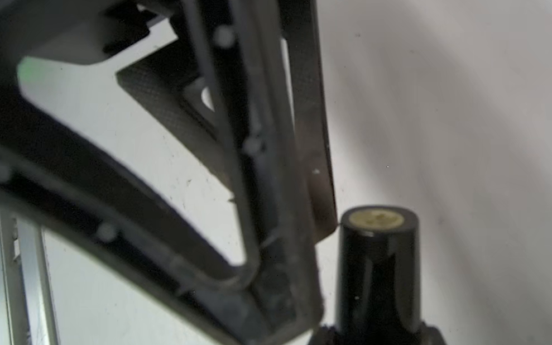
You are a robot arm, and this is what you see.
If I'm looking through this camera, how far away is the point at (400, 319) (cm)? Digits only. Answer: 7.7
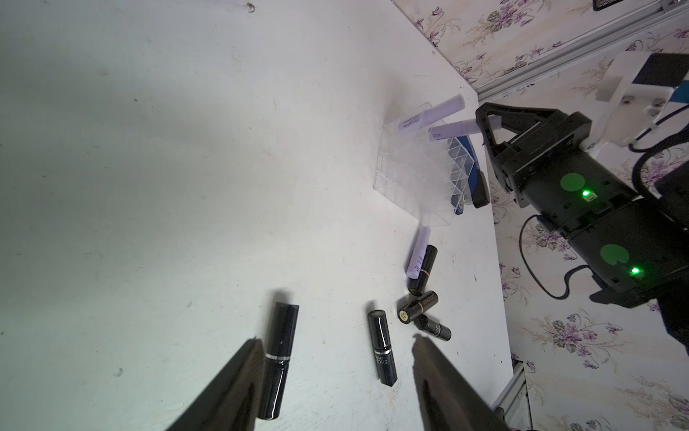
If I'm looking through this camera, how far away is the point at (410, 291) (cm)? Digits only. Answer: 34.3
